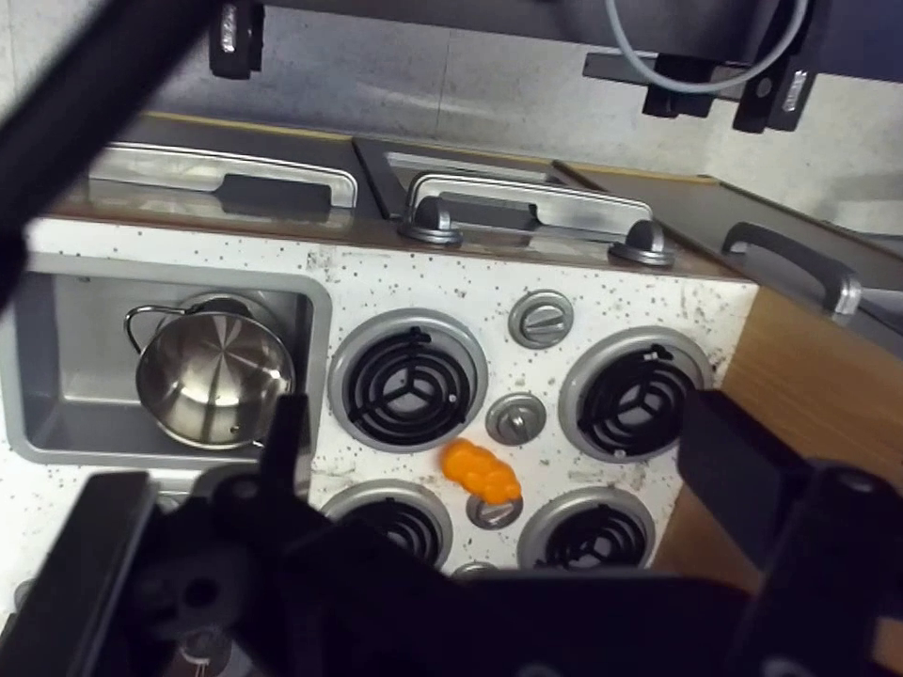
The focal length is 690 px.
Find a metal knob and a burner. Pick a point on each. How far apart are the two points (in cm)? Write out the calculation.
Metal knob: pixel (538, 321), depth: about 56.2 cm
Burner: pixel (630, 407), depth: about 60.3 cm
Difference across the image: about 11.7 cm
Depth difference = 60.3 - 56.2 = 4.1 cm
Total distance = sqrt(difference across the image^2 + depth difference^2) = sqrt(11.7^2 + 4.1^2) = 12.4 cm
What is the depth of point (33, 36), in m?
0.947
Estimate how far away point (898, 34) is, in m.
0.390
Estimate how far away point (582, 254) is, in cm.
58.5
